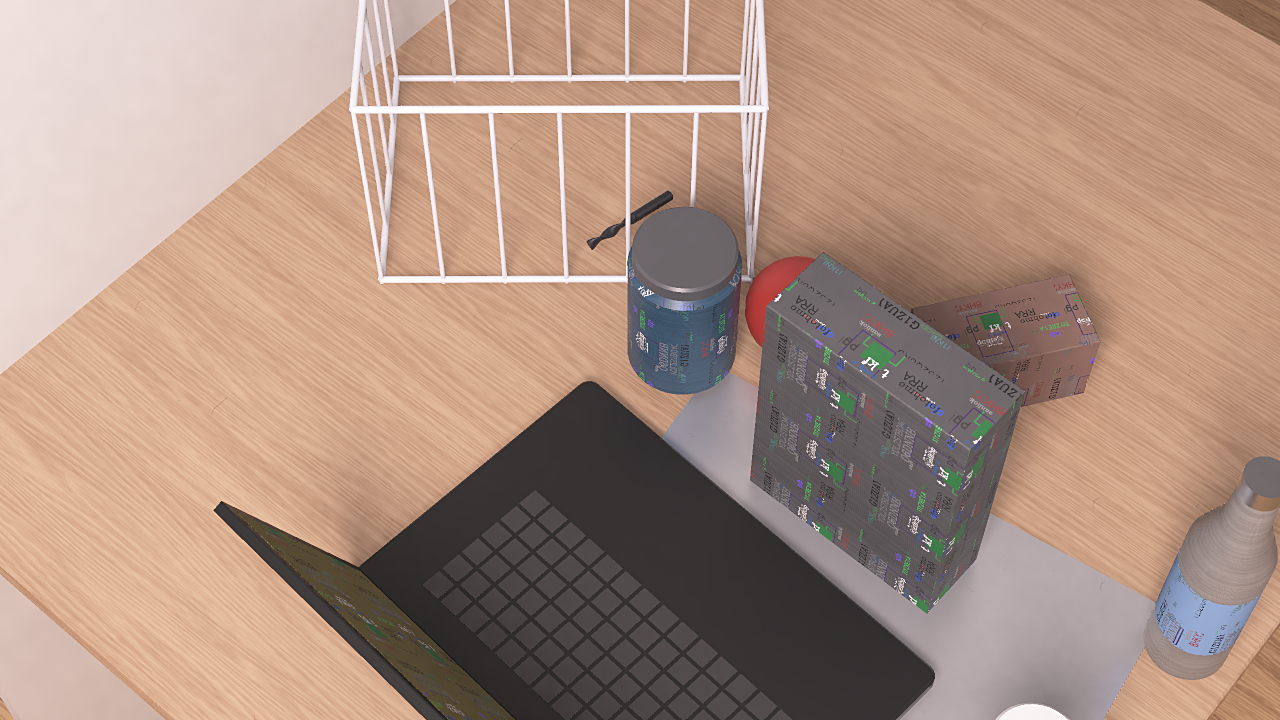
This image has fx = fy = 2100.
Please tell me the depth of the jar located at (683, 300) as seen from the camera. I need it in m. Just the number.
1.50
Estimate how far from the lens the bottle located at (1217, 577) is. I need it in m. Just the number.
1.36
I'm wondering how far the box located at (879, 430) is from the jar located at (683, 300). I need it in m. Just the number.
0.20
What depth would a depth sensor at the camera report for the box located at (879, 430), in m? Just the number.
1.38
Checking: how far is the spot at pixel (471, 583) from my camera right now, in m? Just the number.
1.50
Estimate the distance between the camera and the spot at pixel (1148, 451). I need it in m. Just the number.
1.58
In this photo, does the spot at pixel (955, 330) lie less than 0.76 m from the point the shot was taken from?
No.
